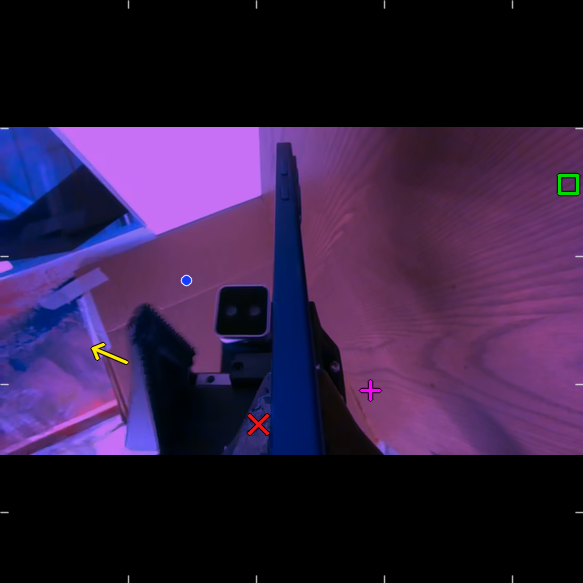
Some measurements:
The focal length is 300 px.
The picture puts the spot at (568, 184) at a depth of 15.7 cm.
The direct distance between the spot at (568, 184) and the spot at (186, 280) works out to 82.5 cm.
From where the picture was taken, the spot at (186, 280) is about 85.2 cm away.
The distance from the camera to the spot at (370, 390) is 65.8 cm.
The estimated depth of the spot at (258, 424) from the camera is 6.4 cm.
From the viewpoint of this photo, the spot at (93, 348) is 79.6 cm away.
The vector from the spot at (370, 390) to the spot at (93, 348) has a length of 72.9 cm.
